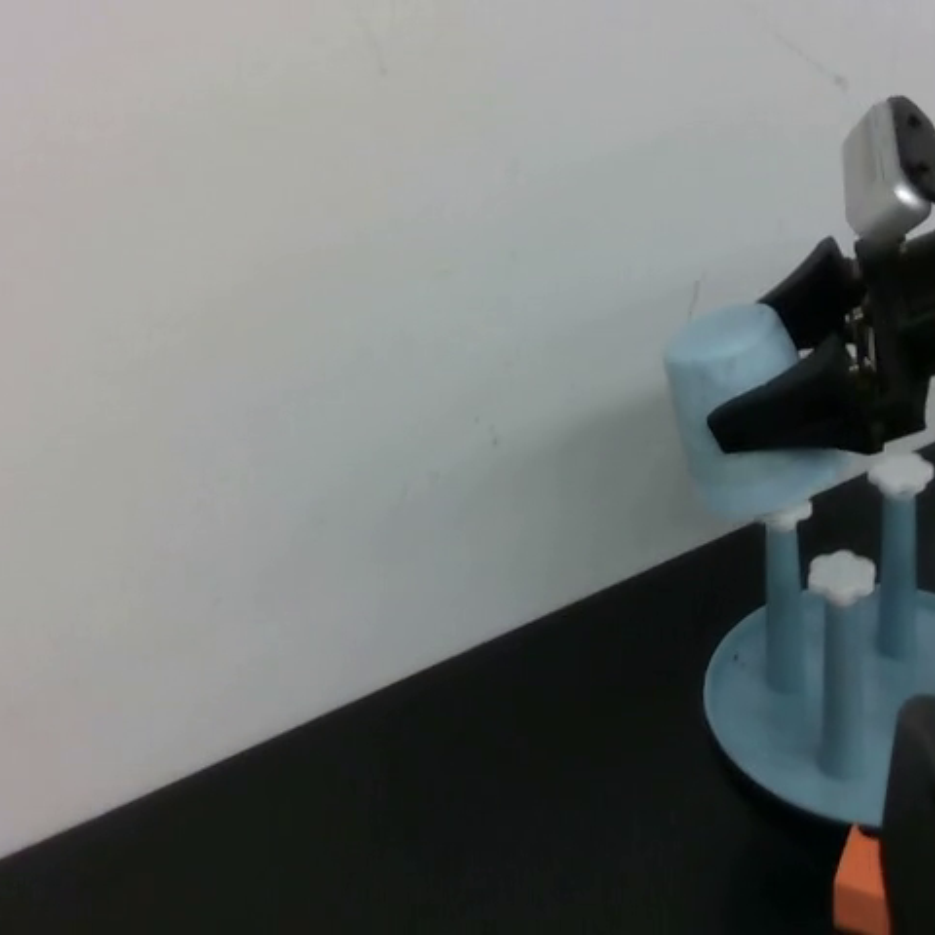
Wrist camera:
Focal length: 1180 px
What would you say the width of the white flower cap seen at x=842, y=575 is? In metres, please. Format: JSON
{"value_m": 0.031}
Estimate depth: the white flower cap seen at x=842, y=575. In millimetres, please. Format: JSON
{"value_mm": 598}
